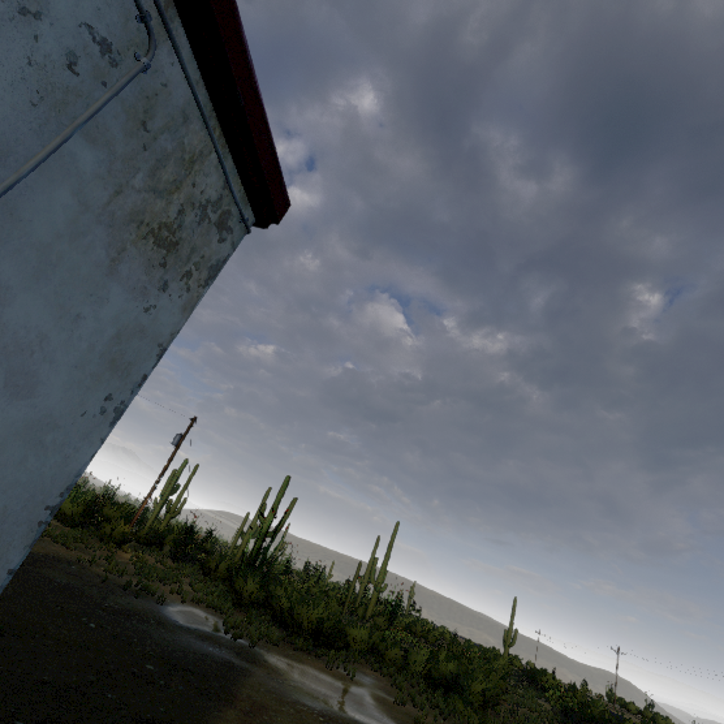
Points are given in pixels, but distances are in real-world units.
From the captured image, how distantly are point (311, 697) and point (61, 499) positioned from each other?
1248 cm

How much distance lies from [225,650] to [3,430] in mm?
13658

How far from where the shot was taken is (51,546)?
56.9 ft

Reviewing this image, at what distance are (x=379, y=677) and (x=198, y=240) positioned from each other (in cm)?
2116

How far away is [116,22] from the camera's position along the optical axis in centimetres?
139

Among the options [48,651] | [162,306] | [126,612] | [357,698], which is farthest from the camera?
[357,698]

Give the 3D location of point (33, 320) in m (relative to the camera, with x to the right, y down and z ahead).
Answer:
(-1.08, -0.14, 1.41)

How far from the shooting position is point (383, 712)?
12390mm

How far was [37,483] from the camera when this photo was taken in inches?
63.0

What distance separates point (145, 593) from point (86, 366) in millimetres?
17729

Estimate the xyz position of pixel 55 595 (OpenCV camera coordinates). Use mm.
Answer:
(-7582, 5790, 10580)

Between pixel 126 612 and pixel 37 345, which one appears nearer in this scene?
pixel 37 345

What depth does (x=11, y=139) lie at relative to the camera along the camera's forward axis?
1208 millimetres

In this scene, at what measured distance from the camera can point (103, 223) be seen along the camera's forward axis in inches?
61.0

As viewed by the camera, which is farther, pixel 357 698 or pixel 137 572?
pixel 137 572

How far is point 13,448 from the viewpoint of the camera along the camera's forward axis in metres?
1.48

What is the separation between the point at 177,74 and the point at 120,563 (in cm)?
2365

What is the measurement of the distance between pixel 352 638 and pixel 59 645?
55.2 feet

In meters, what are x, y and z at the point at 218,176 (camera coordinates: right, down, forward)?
(-0.69, -0.90, 2.05)

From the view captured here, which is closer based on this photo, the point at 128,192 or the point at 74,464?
the point at 128,192

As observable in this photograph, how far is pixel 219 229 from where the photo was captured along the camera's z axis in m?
2.18

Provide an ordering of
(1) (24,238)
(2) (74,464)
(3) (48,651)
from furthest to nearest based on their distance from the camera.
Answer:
(3) (48,651)
(2) (74,464)
(1) (24,238)

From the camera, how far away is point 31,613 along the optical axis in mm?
8700
